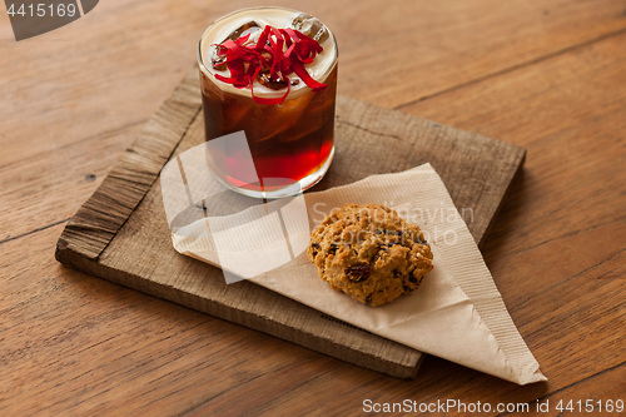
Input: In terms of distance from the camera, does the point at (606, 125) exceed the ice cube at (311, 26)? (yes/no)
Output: yes
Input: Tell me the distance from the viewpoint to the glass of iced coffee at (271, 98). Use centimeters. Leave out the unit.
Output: 60.7
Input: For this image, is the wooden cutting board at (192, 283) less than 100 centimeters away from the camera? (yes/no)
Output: yes
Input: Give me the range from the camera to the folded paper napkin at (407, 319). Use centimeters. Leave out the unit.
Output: 59.1
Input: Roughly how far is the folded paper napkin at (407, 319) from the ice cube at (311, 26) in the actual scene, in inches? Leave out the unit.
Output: 6.8
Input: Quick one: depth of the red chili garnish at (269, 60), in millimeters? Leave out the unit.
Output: 615
